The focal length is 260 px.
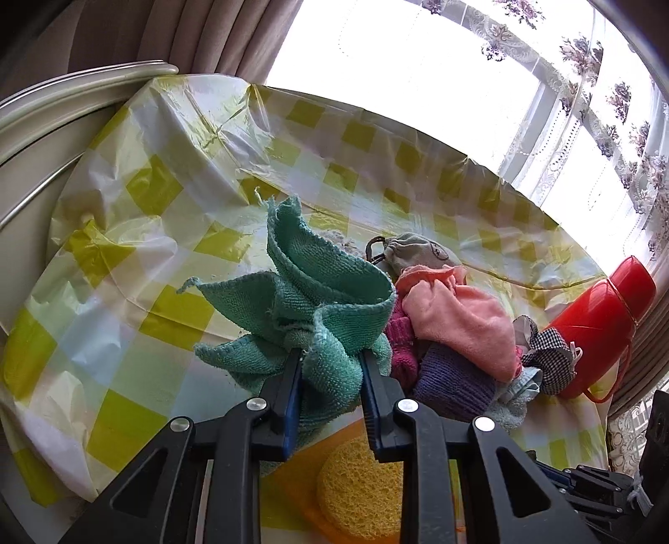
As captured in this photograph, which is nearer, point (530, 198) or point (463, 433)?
point (463, 433)

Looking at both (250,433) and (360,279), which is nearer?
(250,433)

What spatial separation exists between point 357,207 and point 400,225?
0.268 ft

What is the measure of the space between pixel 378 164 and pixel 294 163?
161mm

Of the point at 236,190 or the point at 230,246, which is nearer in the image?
the point at 230,246

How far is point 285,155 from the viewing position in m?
0.388

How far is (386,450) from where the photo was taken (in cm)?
6.5

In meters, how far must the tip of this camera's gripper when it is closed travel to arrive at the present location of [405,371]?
0.077

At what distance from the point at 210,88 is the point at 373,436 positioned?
0.424m

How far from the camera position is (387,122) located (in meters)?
0.429

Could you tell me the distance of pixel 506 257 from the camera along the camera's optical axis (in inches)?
17.80

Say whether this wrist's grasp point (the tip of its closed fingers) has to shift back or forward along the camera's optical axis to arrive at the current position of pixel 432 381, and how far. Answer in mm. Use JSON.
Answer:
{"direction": "forward", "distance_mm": 34}

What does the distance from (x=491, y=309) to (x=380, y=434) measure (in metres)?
0.173

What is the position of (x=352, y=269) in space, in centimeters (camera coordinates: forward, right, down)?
(11.8, 1.0, -0.9)

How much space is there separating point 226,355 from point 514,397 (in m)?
0.261

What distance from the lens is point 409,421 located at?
71 mm

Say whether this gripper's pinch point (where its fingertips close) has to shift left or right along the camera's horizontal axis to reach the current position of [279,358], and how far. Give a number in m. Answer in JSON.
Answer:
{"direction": "left", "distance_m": 0.025}

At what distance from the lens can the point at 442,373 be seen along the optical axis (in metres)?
0.164

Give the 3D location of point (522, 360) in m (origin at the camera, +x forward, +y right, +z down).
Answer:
(0.233, 0.226, 0.084)

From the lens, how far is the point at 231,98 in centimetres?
31.1

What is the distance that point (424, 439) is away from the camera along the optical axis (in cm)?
6.1

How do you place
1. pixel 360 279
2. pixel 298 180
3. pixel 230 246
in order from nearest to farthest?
pixel 360 279, pixel 230 246, pixel 298 180

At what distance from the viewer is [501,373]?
15.4cm

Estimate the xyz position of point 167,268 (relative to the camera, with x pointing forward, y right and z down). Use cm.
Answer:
(21.9, -16.0, -2.0)

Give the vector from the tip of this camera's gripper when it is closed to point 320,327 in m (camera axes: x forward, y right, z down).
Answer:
(-0.029, -0.003, -0.019)

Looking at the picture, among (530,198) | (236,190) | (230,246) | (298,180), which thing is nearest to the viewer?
(230,246)

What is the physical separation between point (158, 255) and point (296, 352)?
194mm
